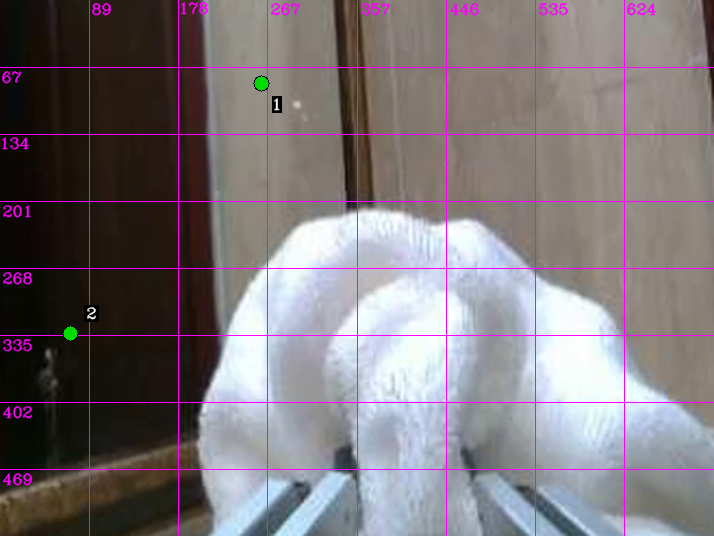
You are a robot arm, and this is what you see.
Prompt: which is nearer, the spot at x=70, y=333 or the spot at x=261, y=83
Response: The spot at x=261, y=83

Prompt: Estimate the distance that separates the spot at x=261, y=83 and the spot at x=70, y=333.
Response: 71.7 cm

